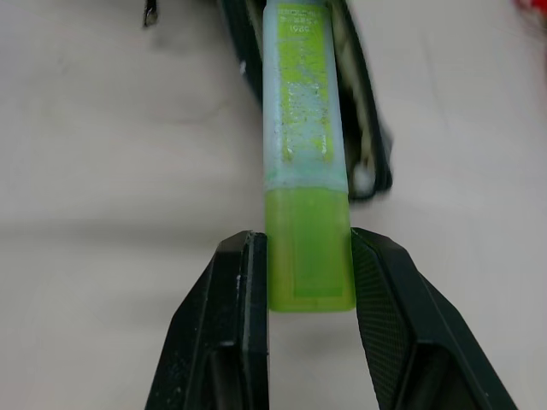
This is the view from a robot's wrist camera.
Q1. How far is it from the highlighter at (299,154) over to the point at (316,262)? No need to be exact.
A1. 32 mm

Q2. Need depth of the highlighter at (299,154) from the camera. No need to be exact.
A2. 99 mm

Q3. From where the camera stands, is the point at (331,231) or the point at (395,328) closer?
A3. The point at (395,328)

Q4. What distance is the point at (267,36) from the camera at? No need to be exact.
A4. 113 mm

Q5. How much larger is the depth of the point at (325,230) than that of the point at (235,297)? No need to be exact.
A5. 28 mm

Q6. What distance is there between the point at (363,310) and the point at (235,297)? No need to be exact.
A6. 35 mm

Q7. please estimate depth for the point at (363,310)
No need to be exact.
A7. 82 mm

